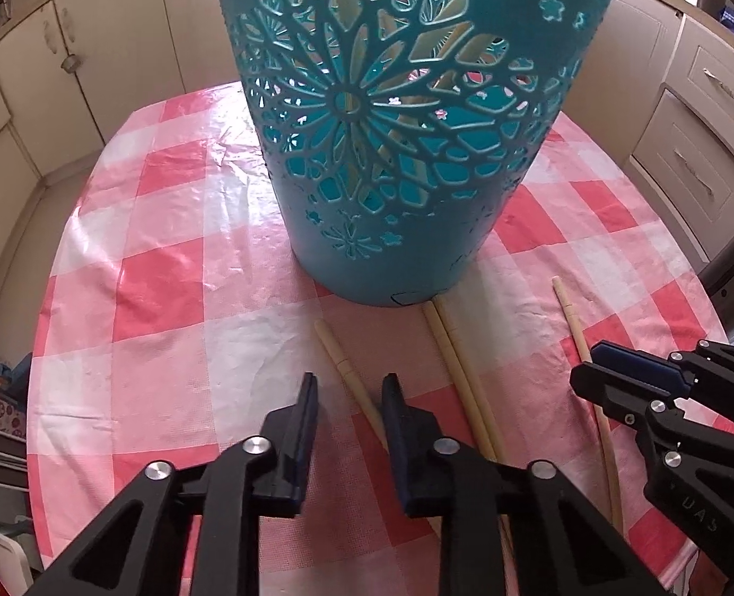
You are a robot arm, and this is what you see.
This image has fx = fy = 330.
**Question:** Tell me: the teal cut-out basket near x=402, y=142 or point x=239, y=239, which is nearer the camera?
(1) point x=239, y=239
(2) the teal cut-out basket near x=402, y=142
**Answer:** 2

**Question:** Tell me: the pink checked tablecloth near x=163, y=301 or point x=430, y=45, which is nearer the camera?
(1) the pink checked tablecloth near x=163, y=301
(2) point x=430, y=45
**Answer:** 2

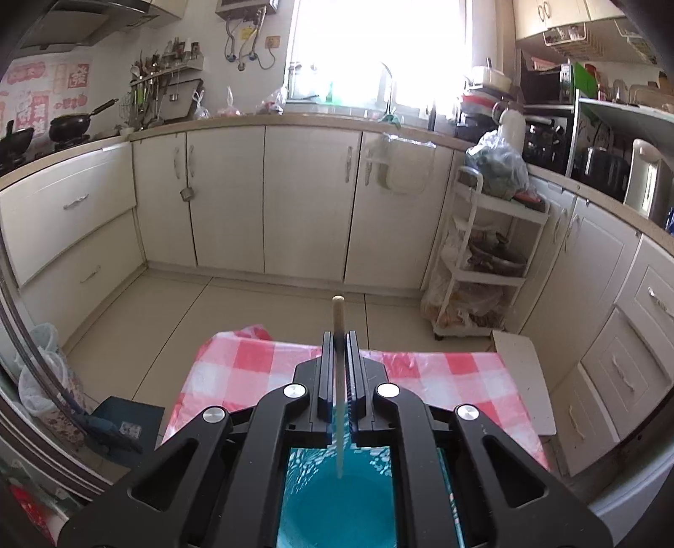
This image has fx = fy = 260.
**Question:** Tell me: the white shelf trolley near x=484, y=261 or point x=263, y=265, which is nearer the camera?
(1) the white shelf trolley near x=484, y=261
(2) point x=263, y=265
**Answer:** 1

**Question:** Tell me: point x=367, y=149 or point x=440, y=103, which is nearer the camera?
(1) point x=367, y=149
(2) point x=440, y=103
**Answer:** 1

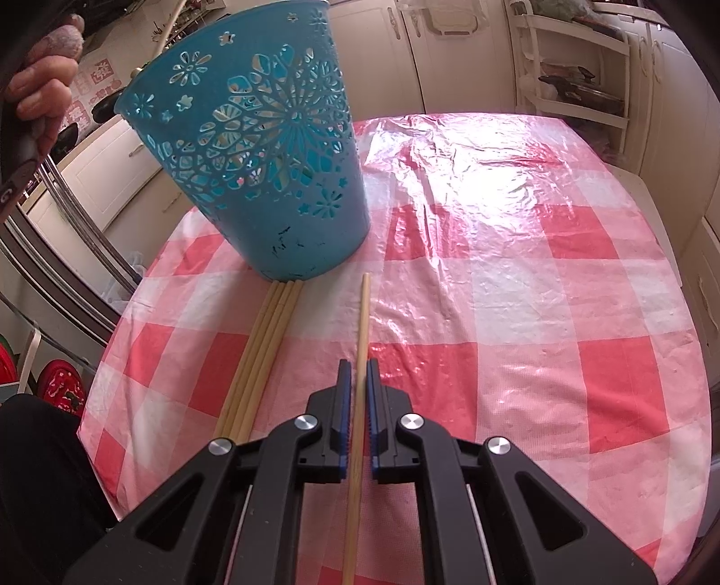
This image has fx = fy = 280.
**Question:** Tell me: the checked tablecloth near x=495, y=315 or point x=272, y=149, which is nearer the camera?
(1) the checked tablecloth near x=495, y=315
(2) point x=272, y=149
**Answer:** 2

**Question:** Tell me: the basket near x=270, y=158 or point x=443, y=177, which is nearer the camera?
(1) point x=443, y=177
(2) the basket near x=270, y=158
**Answer:** 2

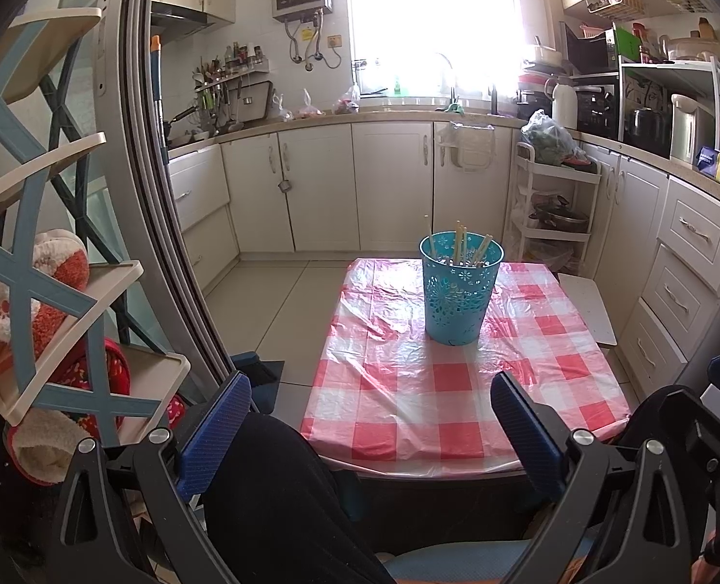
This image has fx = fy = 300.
**Question:** Tell me: the red-and-white checked table near x=410, y=401 or point x=425, y=527, which is nearer the camera?
(1) point x=425, y=527
(2) the red-and-white checked table near x=410, y=401
**Answer:** 2

**Question:** Tell me: the white trolley near x=555, y=207 or the turquoise perforated utensil holder near x=461, y=292, which is nearer the camera?
(1) the turquoise perforated utensil holder
(2) the white trolley
**Answer:** 1

